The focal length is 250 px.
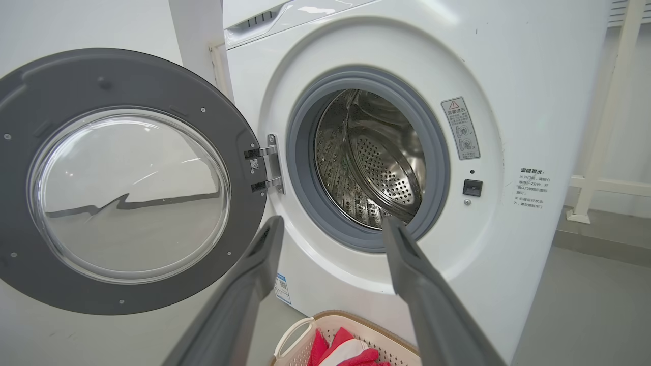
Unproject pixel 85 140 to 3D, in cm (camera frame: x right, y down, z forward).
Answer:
(-35.7, -6.3, 36.2)

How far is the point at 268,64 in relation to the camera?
47.1cm

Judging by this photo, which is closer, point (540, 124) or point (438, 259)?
point (540, 124)

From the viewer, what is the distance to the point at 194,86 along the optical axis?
43.5cm

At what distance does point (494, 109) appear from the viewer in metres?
0.281

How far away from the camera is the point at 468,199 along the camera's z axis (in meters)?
0.346

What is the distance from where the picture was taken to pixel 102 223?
0.398m

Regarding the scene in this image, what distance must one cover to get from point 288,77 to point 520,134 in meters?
0.381

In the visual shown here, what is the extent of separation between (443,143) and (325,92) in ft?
0.693

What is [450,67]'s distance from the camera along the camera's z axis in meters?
0.302

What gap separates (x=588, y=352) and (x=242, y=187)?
2.904 feet

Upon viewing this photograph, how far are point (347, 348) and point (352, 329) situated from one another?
0.155 feet

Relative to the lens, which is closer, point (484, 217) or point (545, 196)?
point (545, 196)

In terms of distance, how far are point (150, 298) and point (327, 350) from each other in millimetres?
370

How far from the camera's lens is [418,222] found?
401 millimetres

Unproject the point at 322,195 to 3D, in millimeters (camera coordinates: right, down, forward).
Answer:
(1, 34, 601)

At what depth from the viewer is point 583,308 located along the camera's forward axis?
64.1 centimetres

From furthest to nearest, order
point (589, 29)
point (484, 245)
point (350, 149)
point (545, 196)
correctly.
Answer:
point (350, 149)
point (484, 245)
point (545, 196)
point (589, 29)

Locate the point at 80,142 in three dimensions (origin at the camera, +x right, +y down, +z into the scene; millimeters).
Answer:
(-363, -60, 359)

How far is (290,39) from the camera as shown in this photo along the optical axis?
1.384 feet

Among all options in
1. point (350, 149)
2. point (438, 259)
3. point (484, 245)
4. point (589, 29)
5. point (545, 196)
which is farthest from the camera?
point (350, 149)

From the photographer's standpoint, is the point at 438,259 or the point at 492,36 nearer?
the point at 492,36

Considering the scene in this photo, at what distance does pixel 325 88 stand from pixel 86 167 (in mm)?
398
